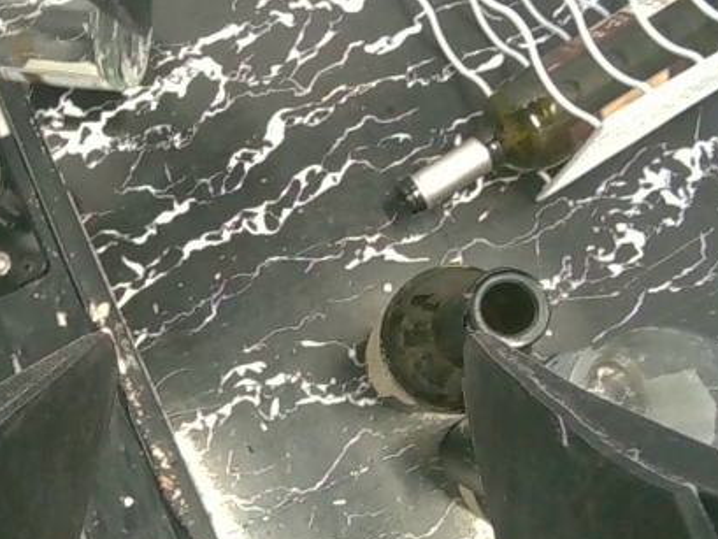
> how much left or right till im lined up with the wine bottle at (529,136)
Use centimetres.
16.9 centimetres to the right.
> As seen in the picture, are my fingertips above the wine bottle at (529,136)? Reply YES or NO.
NO.
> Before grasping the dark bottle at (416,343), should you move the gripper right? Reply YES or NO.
YES.
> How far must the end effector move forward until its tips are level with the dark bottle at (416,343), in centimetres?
About 10.0 centimetres.
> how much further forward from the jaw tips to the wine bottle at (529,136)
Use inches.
About 12.0 inches.
